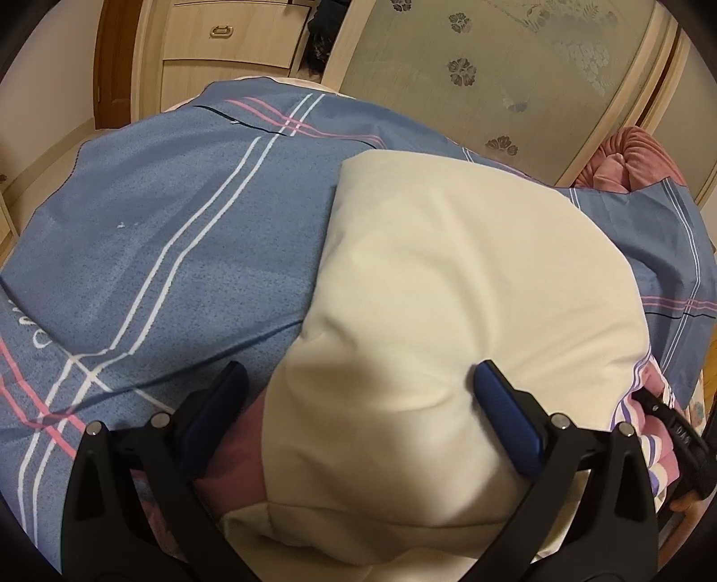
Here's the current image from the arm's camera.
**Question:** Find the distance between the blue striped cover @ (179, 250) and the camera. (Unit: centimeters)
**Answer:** 13.3 centimeters

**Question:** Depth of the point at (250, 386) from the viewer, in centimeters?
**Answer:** 10.9 centimeters

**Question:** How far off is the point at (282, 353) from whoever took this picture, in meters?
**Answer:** 0.123 meters

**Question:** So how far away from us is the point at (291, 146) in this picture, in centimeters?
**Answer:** 21.4 centimeters

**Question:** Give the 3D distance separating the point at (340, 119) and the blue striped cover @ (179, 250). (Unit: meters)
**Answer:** 0.266 meters

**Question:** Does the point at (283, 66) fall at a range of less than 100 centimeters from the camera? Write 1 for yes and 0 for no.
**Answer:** 1

